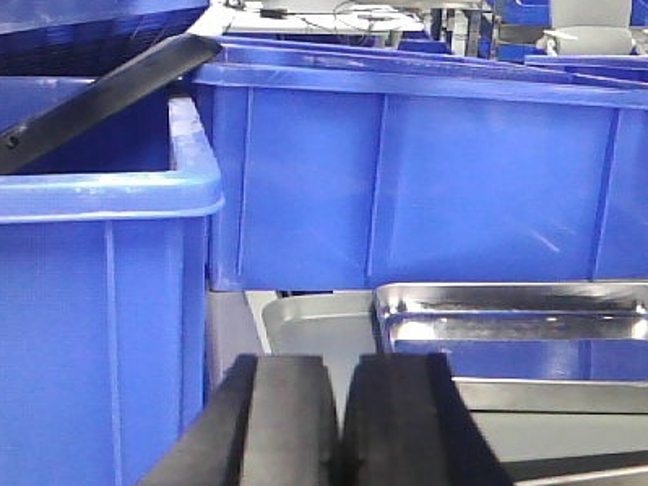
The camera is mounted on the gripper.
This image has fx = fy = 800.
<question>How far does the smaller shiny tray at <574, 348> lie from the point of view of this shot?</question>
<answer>approximately 563 millimeters</answer>
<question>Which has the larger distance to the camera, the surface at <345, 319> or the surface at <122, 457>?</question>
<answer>the surface at <345, 319></answer>
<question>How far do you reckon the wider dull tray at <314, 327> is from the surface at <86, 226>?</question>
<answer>approximately 287 millimeters</answer>
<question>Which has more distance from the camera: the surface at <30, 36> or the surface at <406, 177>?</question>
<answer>the surface at <30, 36></answer>
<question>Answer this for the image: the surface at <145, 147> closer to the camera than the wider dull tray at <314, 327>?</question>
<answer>no</answer>
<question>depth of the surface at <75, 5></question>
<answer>approximately 708 millimeters</answer>
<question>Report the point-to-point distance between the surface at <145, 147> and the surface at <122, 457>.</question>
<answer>approximately 372 millimeters</answer>
